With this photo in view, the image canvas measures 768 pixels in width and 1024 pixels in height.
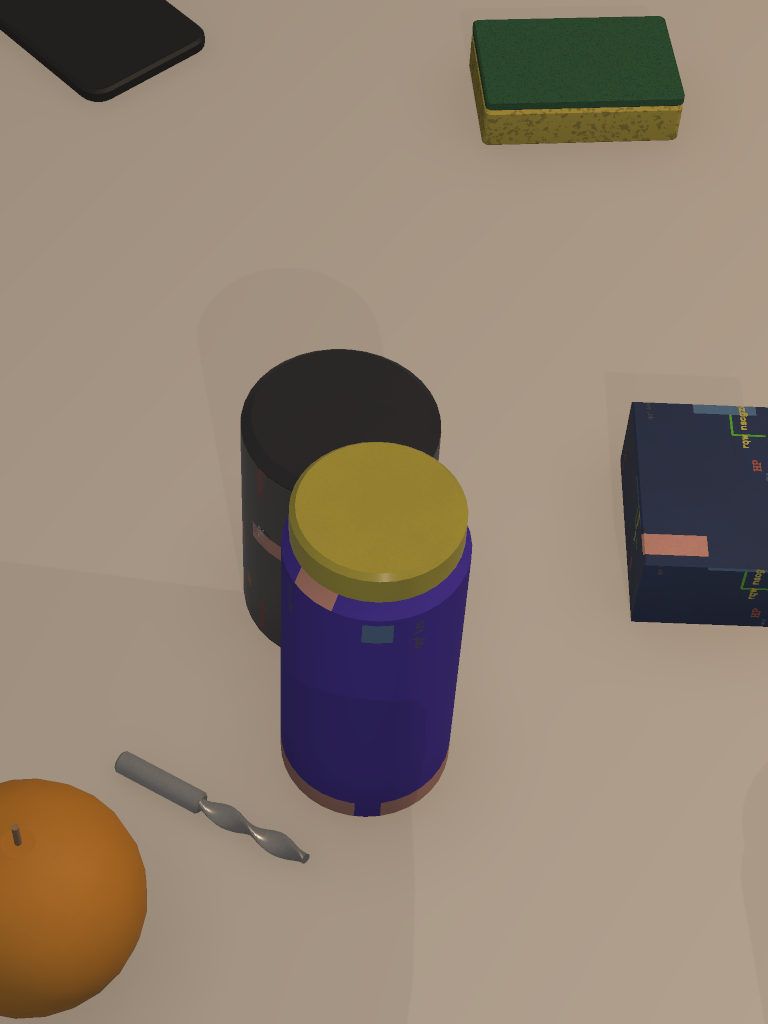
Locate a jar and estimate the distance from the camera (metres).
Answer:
(371, 626), 0.688 metres

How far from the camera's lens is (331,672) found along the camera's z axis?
2.344 ft

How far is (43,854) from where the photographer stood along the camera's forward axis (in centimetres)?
69.1

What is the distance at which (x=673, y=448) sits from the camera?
2.816 feet

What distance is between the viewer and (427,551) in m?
0.679

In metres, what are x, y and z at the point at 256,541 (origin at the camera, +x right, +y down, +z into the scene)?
(-0.048, 0.011, 0.794)

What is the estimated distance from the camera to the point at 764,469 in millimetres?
853

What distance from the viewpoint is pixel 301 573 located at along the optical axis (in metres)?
0.693

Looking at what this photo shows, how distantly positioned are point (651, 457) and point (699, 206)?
201 millimetres

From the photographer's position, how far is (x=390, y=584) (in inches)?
26.55

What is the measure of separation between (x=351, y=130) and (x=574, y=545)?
0.273m

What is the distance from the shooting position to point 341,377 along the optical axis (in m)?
0.781

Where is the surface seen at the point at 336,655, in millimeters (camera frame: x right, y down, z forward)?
(-16, 48, 705)

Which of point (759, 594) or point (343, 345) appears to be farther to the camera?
point (343, 345)

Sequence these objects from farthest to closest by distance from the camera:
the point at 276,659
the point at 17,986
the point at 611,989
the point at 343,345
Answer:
the point at 343,345 → the point at 276,659 → the point at 611,989 → the point at 17,986

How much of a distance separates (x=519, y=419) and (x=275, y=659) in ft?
0.544

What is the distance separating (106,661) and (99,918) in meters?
0.157

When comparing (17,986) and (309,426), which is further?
(309,426)
